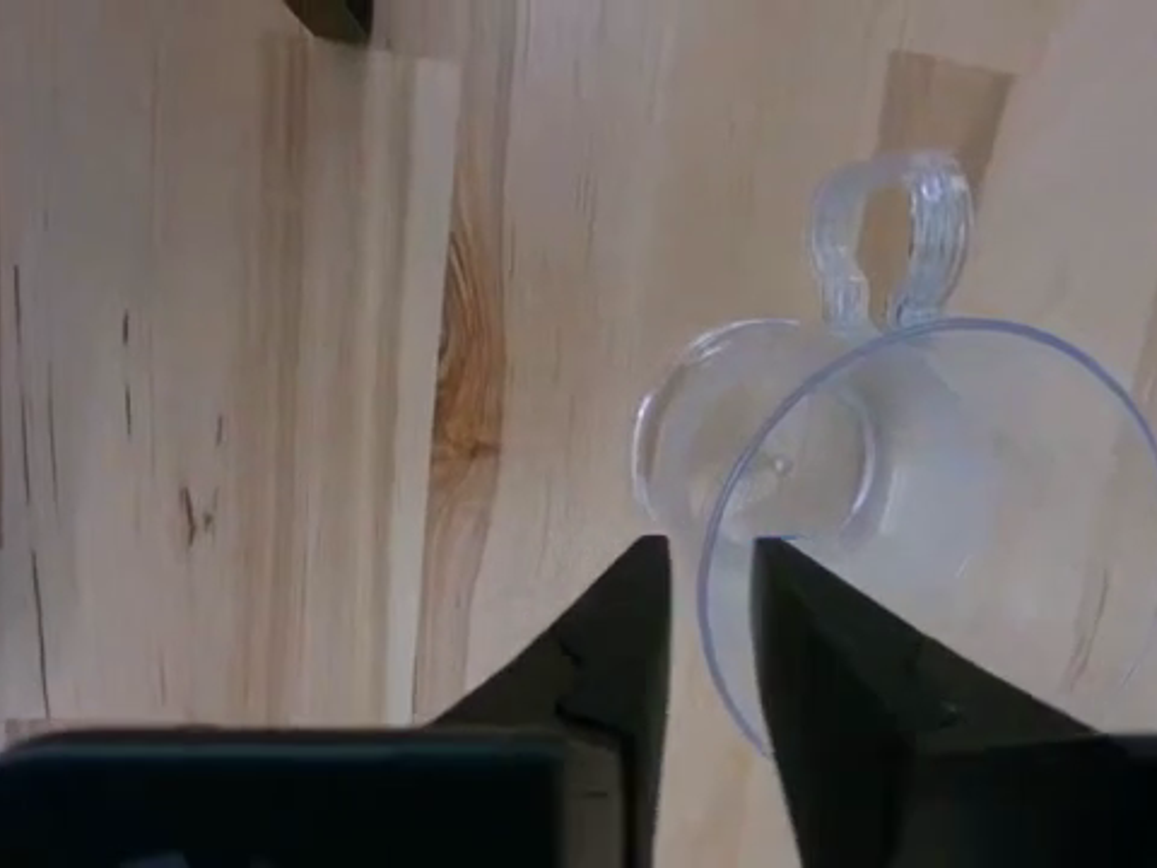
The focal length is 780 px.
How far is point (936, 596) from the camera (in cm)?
19.6
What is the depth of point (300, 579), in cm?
17.4
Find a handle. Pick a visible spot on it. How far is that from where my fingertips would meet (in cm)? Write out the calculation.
Where the fingertips would meet: at (723, 577), depth ≈ 11.0 cm
Handle: at (926, 172), depth ≈ 18.4 cm
Forward = object depth − fingertip depth = 18.4 − 11.0 = 7.4 cm
Right of the fingertips ≈ 5.5 cm
Down from the fingertips ≈ -8.2 cm
Straight-line distance = √(forward² + right² + down²) = √(7.4² + 5.5² + (-8.2)²) = 12.3 cm
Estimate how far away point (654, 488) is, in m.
0.184
